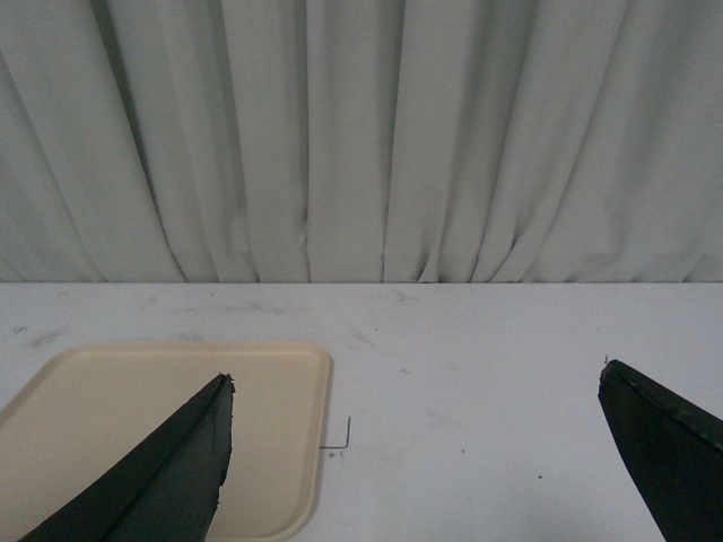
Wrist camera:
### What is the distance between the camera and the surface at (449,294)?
Somewhere near 608 mm.

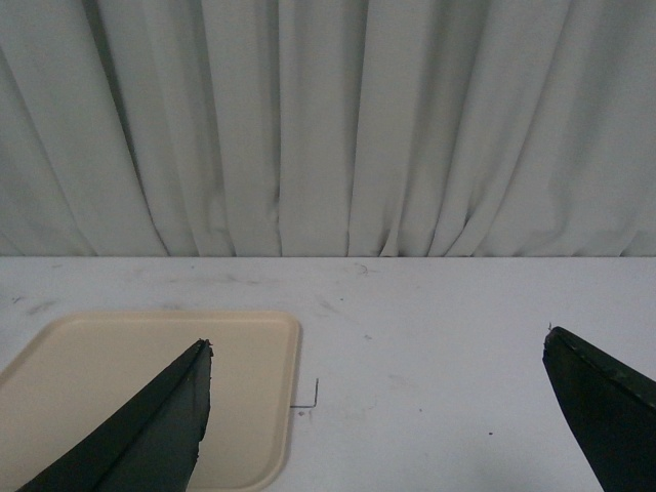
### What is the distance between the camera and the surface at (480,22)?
Somewhere near 438 mm.

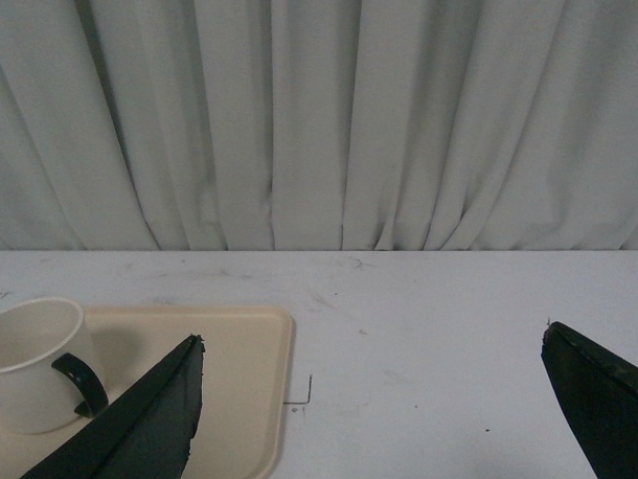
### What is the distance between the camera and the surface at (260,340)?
Somewhere near 469 mm.

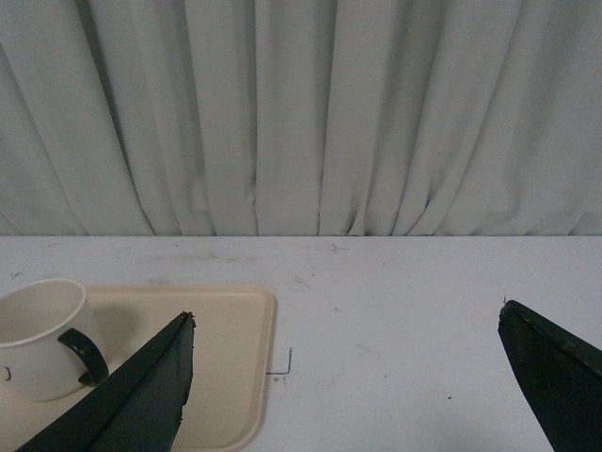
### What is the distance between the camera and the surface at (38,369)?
Somewhere near 342 mm.

